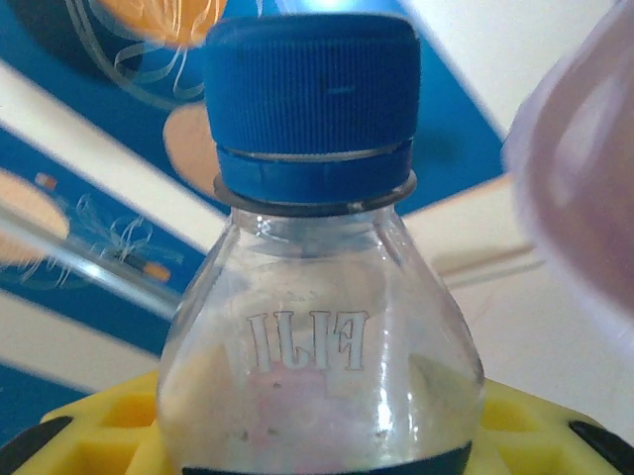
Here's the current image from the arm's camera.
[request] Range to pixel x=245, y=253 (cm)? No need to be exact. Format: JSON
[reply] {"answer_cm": 8}
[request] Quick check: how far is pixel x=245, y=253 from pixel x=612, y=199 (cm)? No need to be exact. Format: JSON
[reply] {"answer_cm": 28}
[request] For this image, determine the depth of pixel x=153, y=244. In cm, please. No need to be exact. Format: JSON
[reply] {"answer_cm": 76}
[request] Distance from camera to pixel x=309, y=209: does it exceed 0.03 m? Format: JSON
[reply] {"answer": true}
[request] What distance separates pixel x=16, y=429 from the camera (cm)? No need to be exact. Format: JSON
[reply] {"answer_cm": 68}
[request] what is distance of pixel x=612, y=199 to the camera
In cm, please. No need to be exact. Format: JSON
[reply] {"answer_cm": 26}
